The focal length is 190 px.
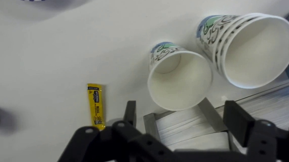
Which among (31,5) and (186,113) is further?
(186,113)

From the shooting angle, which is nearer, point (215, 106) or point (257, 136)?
point (257, 136)

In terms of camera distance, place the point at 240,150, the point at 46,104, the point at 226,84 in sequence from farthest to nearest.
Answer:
the point at 226,84 → the point at 46,104 → the point at 240,150

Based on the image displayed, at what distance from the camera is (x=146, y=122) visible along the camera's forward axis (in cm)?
37.5

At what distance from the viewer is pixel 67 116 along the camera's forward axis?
0.375 m

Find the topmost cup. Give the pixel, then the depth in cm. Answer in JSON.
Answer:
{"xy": [261, 52], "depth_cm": 24.6}

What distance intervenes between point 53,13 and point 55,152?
0.296 m

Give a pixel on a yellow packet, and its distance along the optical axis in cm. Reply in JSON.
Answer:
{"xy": [95, 104], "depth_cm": 36.3}

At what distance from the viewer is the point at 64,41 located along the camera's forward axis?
312 millimetres

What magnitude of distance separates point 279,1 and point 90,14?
0.320 m

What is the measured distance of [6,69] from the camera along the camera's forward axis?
32.2cm

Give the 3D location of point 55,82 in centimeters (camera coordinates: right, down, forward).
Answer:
(-16.1, 0.3, 34.1)

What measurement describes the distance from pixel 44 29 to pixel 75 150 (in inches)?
10.56

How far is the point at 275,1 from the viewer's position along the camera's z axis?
31.9 centimetres

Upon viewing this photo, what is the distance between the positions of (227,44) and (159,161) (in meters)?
0.171

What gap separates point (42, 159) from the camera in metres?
0.418

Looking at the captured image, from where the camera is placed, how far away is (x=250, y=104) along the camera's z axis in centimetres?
38.7

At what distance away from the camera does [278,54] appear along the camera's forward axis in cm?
23.0

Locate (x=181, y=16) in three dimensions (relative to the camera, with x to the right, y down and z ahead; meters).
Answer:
(0.063, -0.108, 0.314)
